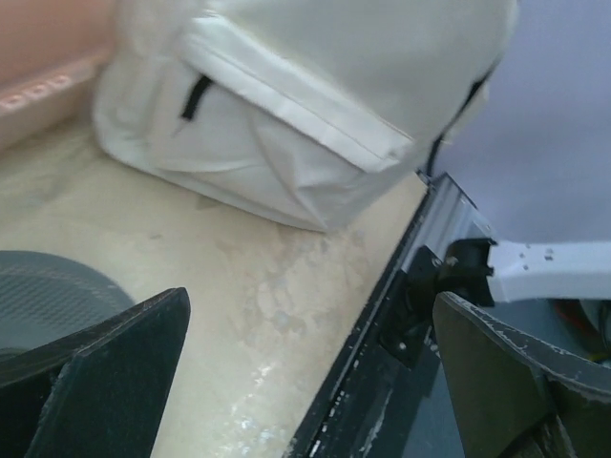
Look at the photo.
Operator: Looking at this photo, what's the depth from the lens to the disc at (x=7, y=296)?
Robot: ~12.2 in.
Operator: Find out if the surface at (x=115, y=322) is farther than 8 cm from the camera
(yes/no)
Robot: Yes.
